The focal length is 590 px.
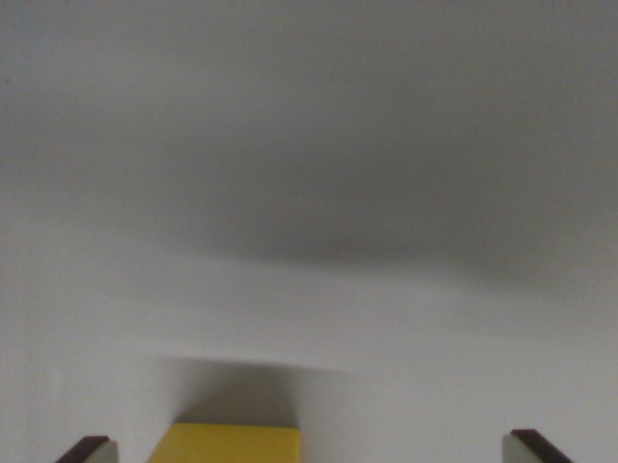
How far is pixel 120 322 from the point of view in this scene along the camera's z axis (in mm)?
197

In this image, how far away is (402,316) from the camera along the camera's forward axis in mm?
198

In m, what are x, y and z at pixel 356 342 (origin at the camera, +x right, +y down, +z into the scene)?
(0.015, 0.035, 0.198)

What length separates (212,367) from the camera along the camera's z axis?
19.8 centimetres

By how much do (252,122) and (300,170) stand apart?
2.2 centimetres

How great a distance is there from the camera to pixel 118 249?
195 millimetres

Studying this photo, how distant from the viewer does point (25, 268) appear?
0.196m

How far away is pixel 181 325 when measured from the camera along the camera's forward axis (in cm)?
19.7

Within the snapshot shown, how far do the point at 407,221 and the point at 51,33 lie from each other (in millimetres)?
129

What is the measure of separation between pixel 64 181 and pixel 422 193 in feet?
0.384

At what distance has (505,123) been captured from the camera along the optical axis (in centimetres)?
19.4

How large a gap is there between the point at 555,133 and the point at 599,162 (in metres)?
0.017

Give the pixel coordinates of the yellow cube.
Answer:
(227, 444)

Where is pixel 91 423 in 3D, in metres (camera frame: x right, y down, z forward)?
(-0.074, 0.062, 0.199)

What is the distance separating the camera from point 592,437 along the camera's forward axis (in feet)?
0.661
